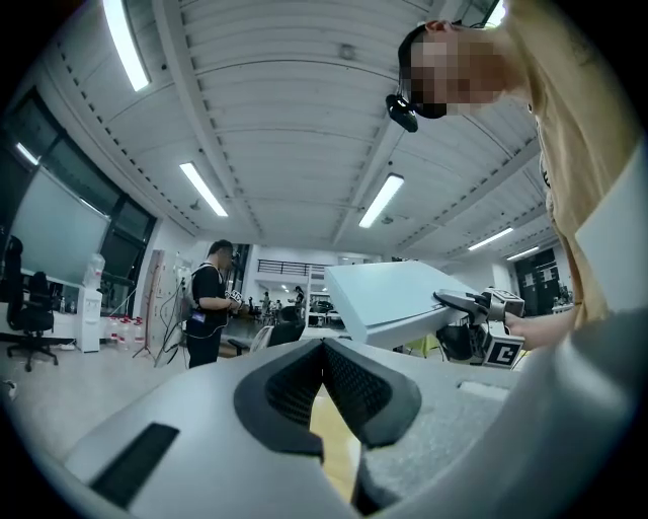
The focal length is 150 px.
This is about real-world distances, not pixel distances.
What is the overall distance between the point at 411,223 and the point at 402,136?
7.077ft

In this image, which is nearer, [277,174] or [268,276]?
[277,174]

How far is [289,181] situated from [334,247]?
90.23 inches

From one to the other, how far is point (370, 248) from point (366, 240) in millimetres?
287

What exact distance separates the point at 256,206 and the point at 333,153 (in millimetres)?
1808

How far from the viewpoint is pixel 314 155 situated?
5.782 feet

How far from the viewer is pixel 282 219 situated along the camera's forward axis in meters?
3.251

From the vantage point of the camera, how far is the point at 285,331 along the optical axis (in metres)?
1.283

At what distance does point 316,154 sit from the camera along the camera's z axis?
1.741 meters

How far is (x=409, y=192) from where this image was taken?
223.1 cm

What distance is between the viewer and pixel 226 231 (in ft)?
12.144

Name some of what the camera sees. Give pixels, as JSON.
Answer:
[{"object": "folder", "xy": [390, 295]}]

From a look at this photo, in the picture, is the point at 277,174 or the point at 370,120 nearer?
the point at 370,120

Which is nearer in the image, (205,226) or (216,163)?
(216,163)

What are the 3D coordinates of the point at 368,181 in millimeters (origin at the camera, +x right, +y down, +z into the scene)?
(615, -1046, 1876)

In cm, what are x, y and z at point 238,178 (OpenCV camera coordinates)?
(-132.7, -129.0, 209.1)

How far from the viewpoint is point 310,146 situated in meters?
1.631

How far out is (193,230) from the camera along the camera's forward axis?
334.2 centimetres
